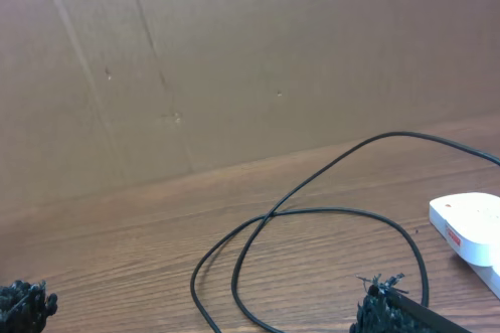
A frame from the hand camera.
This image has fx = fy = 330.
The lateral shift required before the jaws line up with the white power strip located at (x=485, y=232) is 226 millimetres right.
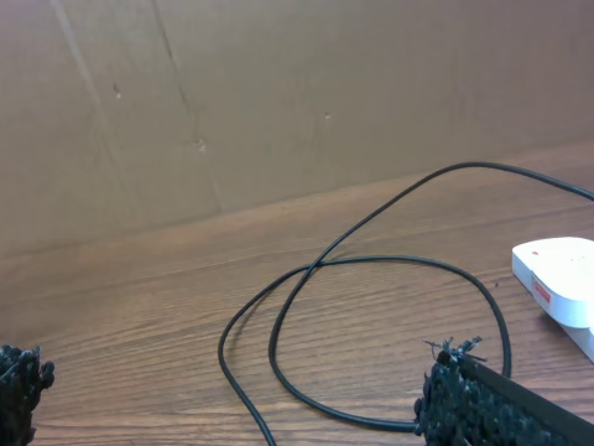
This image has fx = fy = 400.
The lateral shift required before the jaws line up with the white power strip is 226 millimetres right.
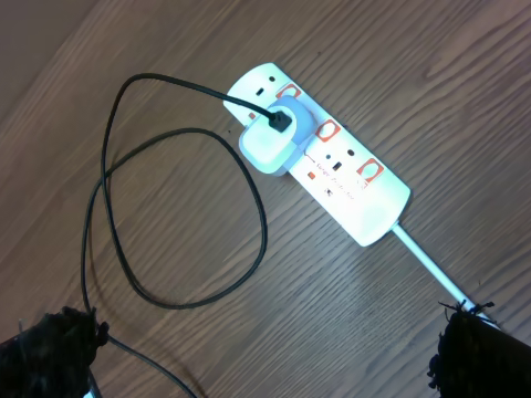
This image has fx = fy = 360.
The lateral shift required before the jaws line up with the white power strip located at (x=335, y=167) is 55 millimetres right.
